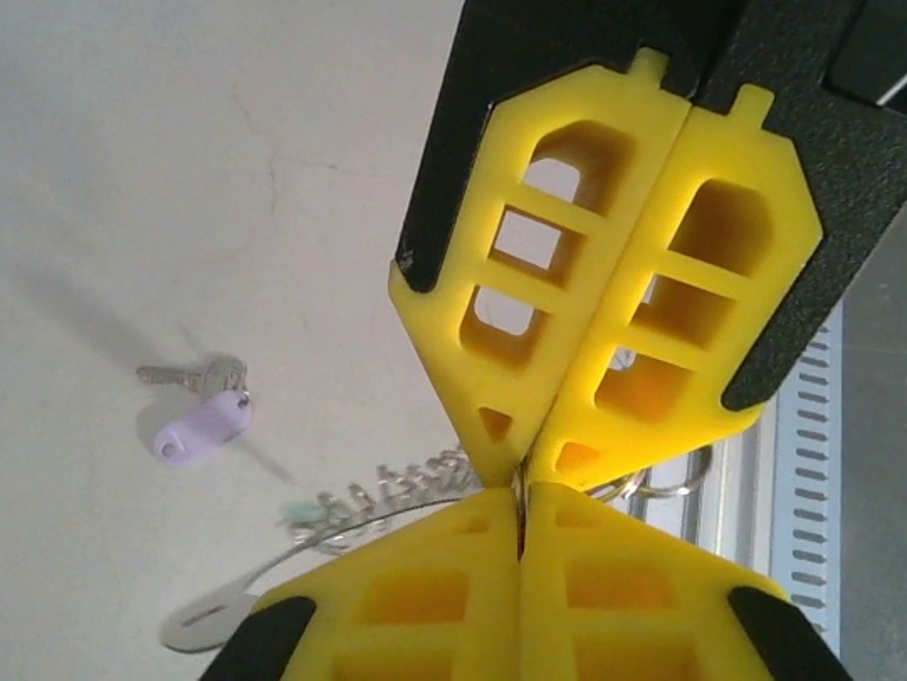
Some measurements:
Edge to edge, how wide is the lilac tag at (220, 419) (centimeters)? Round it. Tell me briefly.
To fit around the lilac tag at (220, 419), the fingers should spread 2 centimeters.

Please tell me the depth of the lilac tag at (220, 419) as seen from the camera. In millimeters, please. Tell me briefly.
Measured from the camera, the lilac tag at (220, 419) is 327 millimeters away.

